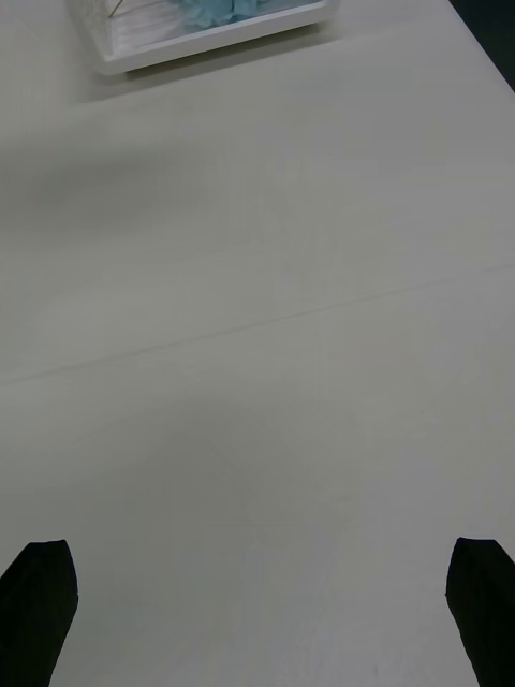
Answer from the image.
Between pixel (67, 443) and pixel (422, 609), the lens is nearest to pixel (422, 609).
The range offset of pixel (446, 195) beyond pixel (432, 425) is 10.0 centimeters.
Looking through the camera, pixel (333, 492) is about 35.9 centimeters away.
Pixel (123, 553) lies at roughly 36.0 centimeters from the camera.
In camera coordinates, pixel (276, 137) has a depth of 54.3 centimeters.
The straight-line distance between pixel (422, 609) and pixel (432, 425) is 14.4 centimeters.
